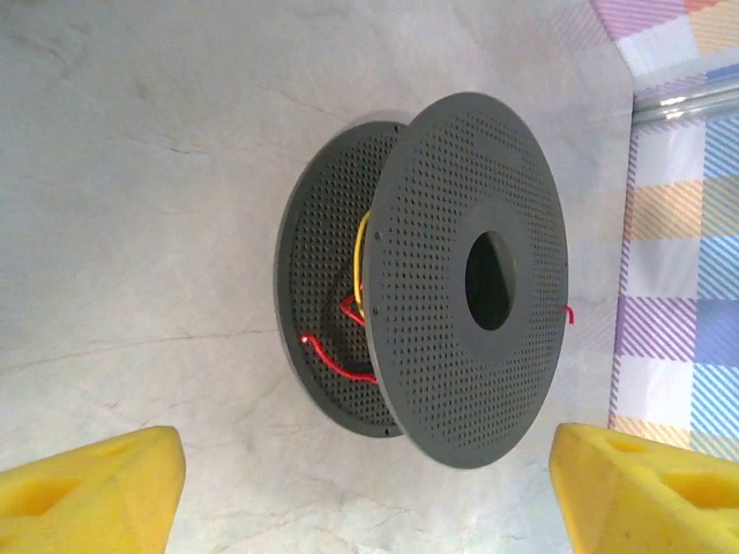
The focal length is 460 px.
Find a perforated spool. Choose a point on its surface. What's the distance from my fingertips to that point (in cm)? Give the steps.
Where the fingertips would meet: at (366, 450), depth ~ 9.3 cm
Perforated spool: at (331, 195), depth ~ 24.9 cm
Forward = object depth - fingertip depth = 24.9 - 9.3 = 15.6 cm
Right of the fingertips ~ -1.8 cm
Down from the fingertips ~ -8.1 cm
Total distance = sqrt(forward**2 + right**2 + down**2) = sqrt(15.6**2 + (-1.8)**2 + (-8.1)**2) = 17.7 cm
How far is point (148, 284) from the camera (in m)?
0.185
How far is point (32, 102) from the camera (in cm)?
15.7
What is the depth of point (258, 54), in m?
0.220
